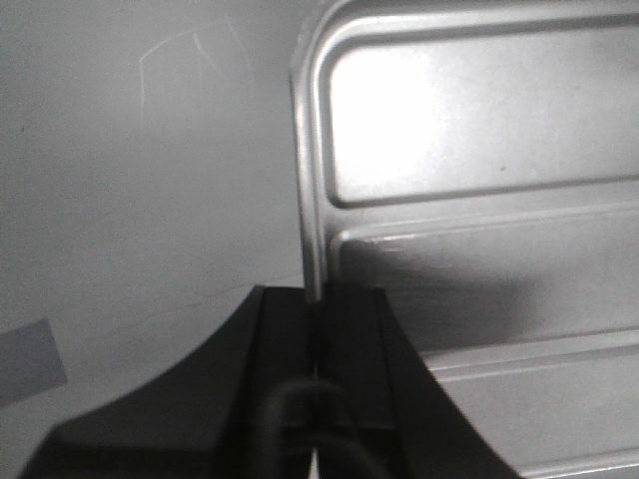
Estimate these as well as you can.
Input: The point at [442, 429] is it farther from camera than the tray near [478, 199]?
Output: nope
